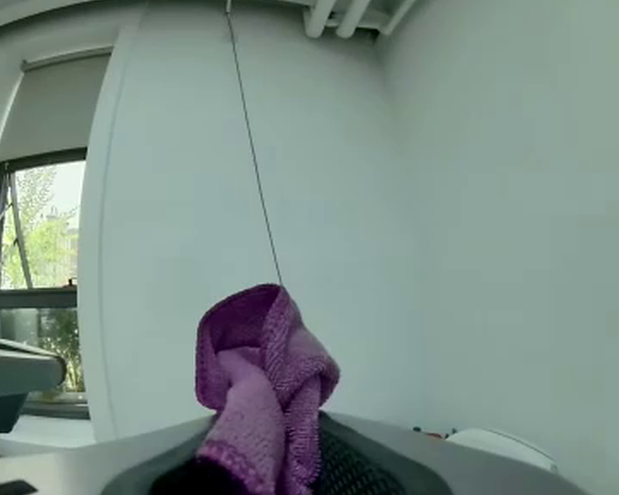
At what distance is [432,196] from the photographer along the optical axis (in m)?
1.21

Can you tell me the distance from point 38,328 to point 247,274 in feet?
3.93

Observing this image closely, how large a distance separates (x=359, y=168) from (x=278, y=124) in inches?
17.11

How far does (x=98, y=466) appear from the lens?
42mm

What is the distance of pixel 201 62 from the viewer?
1.11m

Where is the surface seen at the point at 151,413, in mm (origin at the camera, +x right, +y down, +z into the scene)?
(-602, 634, 762)

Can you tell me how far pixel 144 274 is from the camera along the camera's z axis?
0.86m

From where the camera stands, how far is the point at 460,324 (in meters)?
1.02

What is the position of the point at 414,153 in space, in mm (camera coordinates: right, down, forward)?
(549, -498, 1319)

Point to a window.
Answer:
(36, 274)

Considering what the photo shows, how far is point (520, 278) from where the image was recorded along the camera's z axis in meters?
0.79

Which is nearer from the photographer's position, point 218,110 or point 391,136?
point 218,110

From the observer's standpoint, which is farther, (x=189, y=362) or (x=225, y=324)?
(x=189, y=362)

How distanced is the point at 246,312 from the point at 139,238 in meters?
1.00

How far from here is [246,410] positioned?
0.07 metres

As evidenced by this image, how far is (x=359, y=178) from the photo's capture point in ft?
4.10

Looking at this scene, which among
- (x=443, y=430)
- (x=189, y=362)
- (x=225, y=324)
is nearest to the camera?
(x=225, y=324)

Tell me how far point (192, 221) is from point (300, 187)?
48.1 cm
